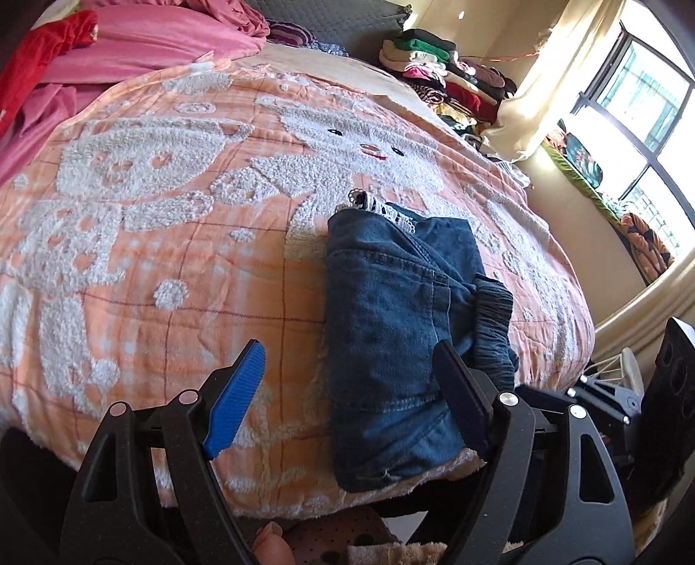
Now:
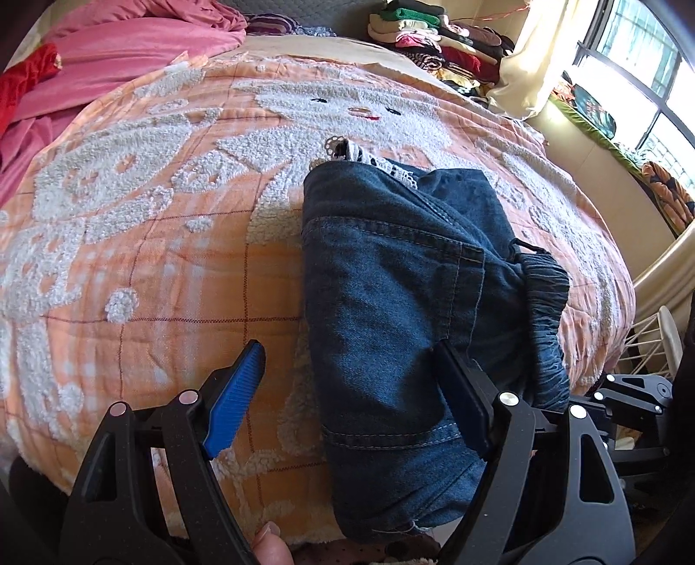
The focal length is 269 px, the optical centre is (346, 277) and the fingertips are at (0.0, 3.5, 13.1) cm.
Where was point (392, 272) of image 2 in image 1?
[388, 288]
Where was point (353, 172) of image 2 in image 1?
[367, 219]
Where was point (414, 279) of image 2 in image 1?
[404, 292]
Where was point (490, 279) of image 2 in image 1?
[453, 296]
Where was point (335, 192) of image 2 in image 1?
[352, 232]
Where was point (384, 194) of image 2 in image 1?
[387, 237]
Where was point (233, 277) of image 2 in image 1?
[274, 284]
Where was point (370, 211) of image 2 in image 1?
[375, 246]
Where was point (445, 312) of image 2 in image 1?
[427, 315]
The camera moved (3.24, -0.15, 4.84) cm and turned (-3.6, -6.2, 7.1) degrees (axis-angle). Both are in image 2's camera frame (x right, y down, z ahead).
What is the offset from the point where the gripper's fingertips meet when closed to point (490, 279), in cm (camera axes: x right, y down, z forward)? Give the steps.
Same point in image 1: (453, 296)
Lens distortion: too large to triangulate
Estimated depth ~ 11.9 cm
Right of the camera ~ 7.1 cm
Down from the camera ~ 0.1 cm
From the fingertips = (right, down, depth) - fingertips = (7.1, 0.1, 11.9) - (0.0, 3.5, 13.1) = (7.1, -3.4, -1.2) cm
Is that point where the fingertips would close? no
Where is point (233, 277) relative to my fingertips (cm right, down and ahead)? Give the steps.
Same point in image 1: (274, 284)
Lens distortion: too large to triangulate
Estimated depth ~ 14.0 cm
Right of the camera ~ -6.3 cm
Down from the camera ~ 0.0 cm
From the fingertips = (right, down, depth) - fingertips = (-6.3, 0.0, 14.0) - (0.0, 3.5, 13.1) = (-6.3, -3.5, 0.9) cm
Is that point where the fingertips would close? no
